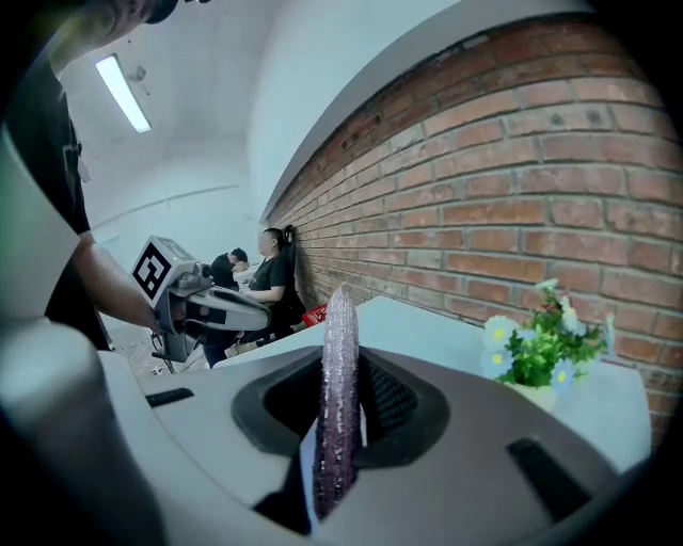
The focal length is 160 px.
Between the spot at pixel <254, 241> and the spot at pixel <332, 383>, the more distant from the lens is the spot at pixel <254, 241>.
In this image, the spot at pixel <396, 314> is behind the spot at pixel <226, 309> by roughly 11.9 inches.
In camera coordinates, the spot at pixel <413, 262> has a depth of 18.1 inches.
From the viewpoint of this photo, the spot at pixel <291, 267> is 46.5 inches away.
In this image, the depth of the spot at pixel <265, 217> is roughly 83.9 inches.
